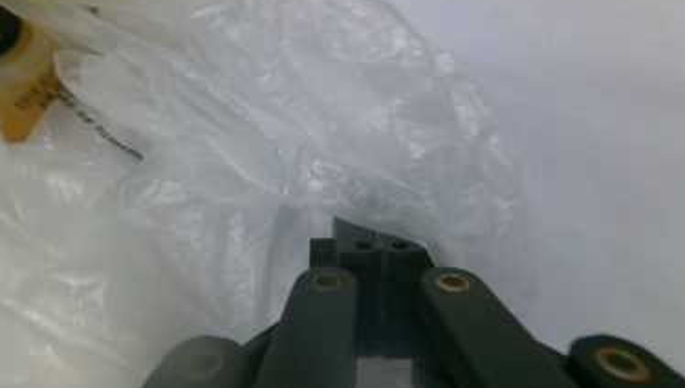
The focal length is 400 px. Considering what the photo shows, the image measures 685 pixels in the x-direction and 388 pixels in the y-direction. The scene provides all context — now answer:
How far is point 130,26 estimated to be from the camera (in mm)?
170

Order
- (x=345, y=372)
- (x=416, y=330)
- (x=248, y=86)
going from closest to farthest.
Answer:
(x=345, y=372)
(x=416, y=330)
(x=248, y=86)

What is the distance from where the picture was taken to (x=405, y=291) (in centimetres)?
8.1

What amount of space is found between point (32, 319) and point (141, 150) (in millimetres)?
66

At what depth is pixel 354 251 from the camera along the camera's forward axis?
0.081 metres

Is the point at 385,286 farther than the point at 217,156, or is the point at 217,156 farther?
the point at 217,156

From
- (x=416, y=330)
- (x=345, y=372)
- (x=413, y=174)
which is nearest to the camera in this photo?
(x=345, y=372)

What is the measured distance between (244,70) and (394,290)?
109 millimetres

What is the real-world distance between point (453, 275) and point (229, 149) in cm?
9.1

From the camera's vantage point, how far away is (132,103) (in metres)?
0.157

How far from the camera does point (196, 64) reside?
0.157m

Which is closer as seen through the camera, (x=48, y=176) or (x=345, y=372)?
(x=345, y=372)

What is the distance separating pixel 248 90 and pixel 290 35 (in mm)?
29

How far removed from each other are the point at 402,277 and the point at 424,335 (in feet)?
0.040

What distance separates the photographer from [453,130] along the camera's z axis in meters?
0.111

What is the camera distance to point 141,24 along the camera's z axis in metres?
0.169

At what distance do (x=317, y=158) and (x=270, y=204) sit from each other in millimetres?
20

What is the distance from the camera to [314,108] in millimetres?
133

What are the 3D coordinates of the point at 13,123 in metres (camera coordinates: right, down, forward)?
(-0.135, -0.029, 0.158)

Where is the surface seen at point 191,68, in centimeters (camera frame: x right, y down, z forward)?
(-5.9, -4.9, 15.3)

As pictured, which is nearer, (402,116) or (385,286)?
(385,286)

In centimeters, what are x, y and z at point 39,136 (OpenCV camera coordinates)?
(-12.8, -2.4, 16.3)

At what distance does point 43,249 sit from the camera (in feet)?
0.440
